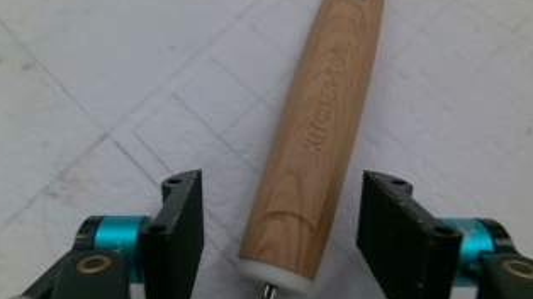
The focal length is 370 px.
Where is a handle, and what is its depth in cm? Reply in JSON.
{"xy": [308, 162], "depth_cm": 10.0}
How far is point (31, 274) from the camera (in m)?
0.115
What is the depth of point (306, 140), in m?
0.102
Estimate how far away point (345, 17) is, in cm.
11.7
